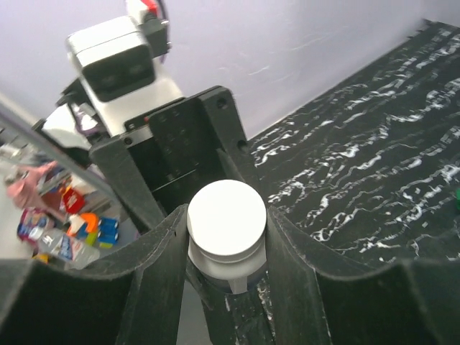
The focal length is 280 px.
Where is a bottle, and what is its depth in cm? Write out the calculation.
Position in the image: (53, 242)
Edge pixels: (58, 257), (68, 235)
Span in the image = sqrt((68 - 58)**2 + (257 - 235)**2) = 24 px
True span ~ 6.3 cm
Distance from the camera = focal length * true span / span in the image = 280 * 6.3 / 24 = 73.5 cm
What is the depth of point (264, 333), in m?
0.50
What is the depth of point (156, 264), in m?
0.08
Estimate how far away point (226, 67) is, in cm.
74.2
